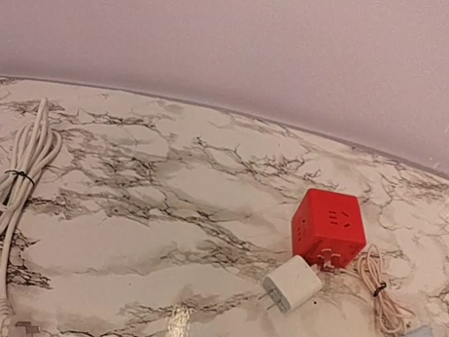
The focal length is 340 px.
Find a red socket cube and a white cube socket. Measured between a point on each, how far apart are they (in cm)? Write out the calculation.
Red socket cube: at (327, 222), depth ≈ 30.3 cm
White cube socket: at (291, 283), depth ≈ 29.8 cm
Difference in the image plane ≈ 6.7 cm
Depth difference = 30.3 − 29.8 = 0.5 cm
Straight-line distance = √(difference in the image plane² + depth difference²) = √(6.7² + 0.5²) = 6.7 cm
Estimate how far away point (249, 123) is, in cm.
47.3
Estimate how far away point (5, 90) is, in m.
0.48
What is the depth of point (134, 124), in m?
0.45
